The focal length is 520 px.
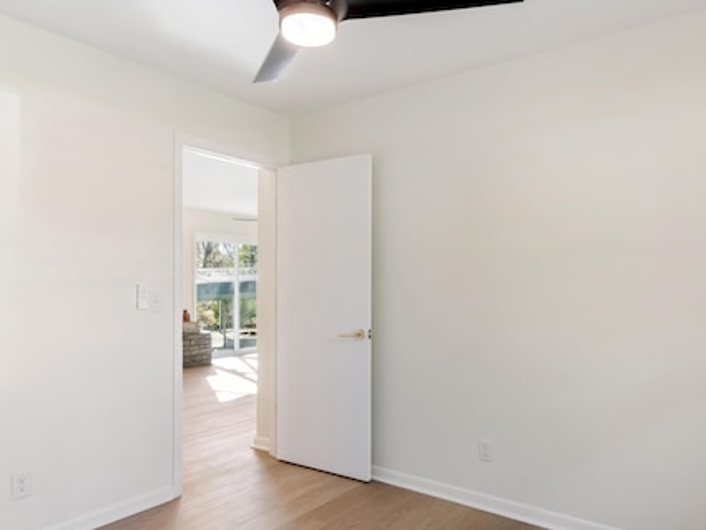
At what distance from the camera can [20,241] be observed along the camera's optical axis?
251 cm

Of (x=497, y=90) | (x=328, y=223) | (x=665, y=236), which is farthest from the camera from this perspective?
(x=328, y=223)

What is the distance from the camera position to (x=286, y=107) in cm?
370

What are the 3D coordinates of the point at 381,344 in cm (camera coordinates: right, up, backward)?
(19, -53, -337)

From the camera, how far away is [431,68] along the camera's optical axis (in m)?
3.00

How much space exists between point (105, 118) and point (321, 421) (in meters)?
2.23

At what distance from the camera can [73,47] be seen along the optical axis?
2.75 m

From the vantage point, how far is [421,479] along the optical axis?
10.3 ft

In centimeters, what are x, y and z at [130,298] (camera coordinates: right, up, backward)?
(-123, -19, -292)

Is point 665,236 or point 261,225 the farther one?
point 261,225

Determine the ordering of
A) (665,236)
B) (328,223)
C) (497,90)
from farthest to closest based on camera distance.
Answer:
(328,223), (497,90), (665,236)

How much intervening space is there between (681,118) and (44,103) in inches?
119

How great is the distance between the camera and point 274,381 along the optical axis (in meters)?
3.80

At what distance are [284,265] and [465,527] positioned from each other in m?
2.07

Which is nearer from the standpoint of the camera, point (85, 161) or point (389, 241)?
point (85, 161)

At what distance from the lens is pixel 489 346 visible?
2890 millimetres

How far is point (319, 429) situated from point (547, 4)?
2783 mm

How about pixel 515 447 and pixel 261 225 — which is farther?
pixel 261 225

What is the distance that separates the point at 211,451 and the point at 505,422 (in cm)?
227

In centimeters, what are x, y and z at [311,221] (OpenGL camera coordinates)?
(-28, 29, -360)

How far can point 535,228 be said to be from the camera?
9.03ft

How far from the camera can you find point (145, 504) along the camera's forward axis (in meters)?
2.92

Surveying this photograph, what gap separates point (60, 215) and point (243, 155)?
1264mm
